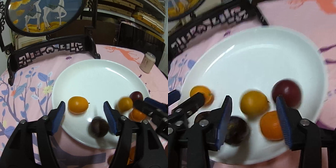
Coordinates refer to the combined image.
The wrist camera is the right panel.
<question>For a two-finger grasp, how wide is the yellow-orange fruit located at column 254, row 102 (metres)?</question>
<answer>0.037 m</answer>
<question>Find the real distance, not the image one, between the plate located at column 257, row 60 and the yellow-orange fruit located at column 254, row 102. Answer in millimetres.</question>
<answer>112 mm</answer>
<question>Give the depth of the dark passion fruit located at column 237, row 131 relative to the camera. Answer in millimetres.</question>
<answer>139 mm</answer>
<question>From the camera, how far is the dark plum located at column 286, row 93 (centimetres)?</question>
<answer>14.2 cm</answer>
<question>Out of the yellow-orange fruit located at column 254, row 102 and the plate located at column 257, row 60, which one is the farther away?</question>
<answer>The plate</answer>
